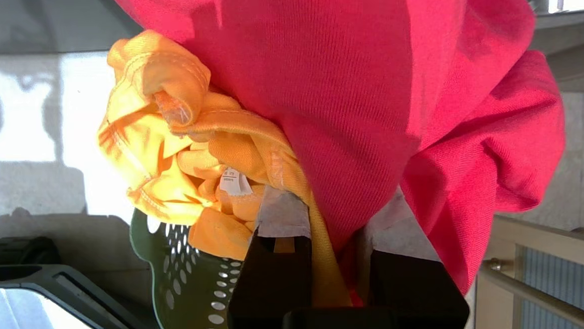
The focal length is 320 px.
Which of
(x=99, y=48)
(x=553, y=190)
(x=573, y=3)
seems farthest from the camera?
(x=553, y=190)

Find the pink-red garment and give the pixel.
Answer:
(359,97)

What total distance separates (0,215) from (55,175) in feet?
0.369

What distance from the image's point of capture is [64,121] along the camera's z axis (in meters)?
0.592

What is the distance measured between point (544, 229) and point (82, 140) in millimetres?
856

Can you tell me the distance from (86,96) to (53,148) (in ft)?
0.362

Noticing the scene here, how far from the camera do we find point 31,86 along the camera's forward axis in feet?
1.912

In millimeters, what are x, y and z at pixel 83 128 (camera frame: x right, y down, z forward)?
(-380, -66, 597)

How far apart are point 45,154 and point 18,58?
174mm

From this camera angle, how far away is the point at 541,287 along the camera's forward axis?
575mm

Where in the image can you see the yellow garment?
(178,153)

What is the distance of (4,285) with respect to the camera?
0.356 metres

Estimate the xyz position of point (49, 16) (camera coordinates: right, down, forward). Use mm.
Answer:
(-332, -202, 448)

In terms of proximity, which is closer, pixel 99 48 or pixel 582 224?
pixel 99 48

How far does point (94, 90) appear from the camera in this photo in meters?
0.599

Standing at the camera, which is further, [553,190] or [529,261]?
[553,190]

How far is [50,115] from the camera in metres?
0.588

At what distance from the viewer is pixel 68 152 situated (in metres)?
0.594

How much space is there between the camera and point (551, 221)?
0.780 m
